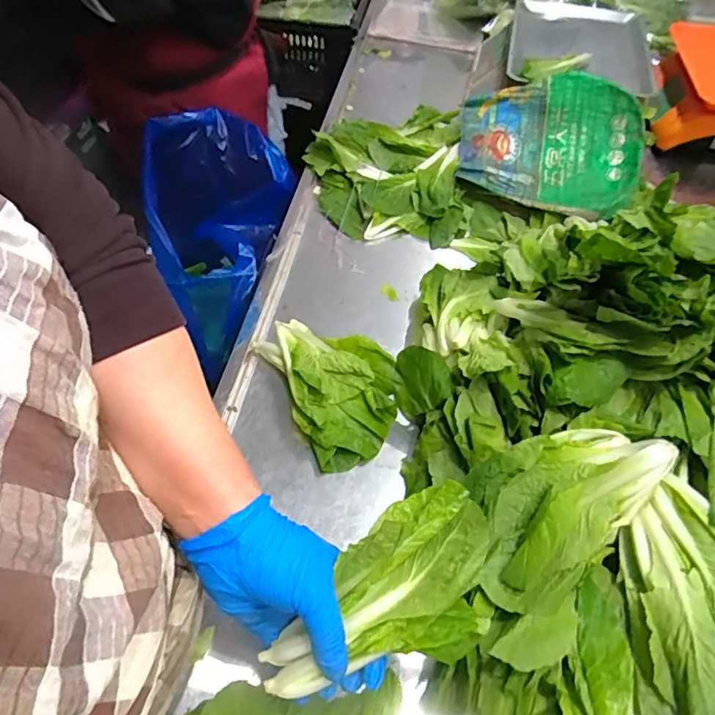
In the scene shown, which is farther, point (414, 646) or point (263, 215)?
point (263, 215)

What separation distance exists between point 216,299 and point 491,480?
1.399 ft

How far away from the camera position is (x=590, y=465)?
1.571ft

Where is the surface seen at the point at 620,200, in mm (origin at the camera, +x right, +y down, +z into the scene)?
(399, -238, 825)

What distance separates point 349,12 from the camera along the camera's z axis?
4.552ft

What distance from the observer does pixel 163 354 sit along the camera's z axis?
1.148ft

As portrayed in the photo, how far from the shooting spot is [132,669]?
290 millimetres

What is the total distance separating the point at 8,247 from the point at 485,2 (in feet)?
4.01

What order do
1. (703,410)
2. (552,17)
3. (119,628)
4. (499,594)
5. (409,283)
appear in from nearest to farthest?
(119,628), (499,594), (703,410), (409,283), (552,17)

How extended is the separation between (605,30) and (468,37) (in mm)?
282

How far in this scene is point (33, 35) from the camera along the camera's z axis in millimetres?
694

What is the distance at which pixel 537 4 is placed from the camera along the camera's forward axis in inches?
43.91

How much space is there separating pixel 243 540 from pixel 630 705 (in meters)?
0.30

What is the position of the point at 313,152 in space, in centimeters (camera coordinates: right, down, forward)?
(-7.4, -34.4, 91.2)

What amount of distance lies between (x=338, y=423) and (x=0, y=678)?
444 millimetres

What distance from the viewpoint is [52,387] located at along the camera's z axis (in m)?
0.22

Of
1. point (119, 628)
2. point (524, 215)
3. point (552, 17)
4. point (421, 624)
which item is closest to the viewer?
point (119, 628)

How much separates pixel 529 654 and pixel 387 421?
0.29m

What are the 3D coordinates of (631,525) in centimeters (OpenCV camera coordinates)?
(22.5, 13.8, 44.8)

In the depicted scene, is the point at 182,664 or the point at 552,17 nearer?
the point at 182,664

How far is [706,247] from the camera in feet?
2.17

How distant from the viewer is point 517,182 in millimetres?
850

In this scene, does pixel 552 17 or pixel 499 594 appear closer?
pixel 499 594
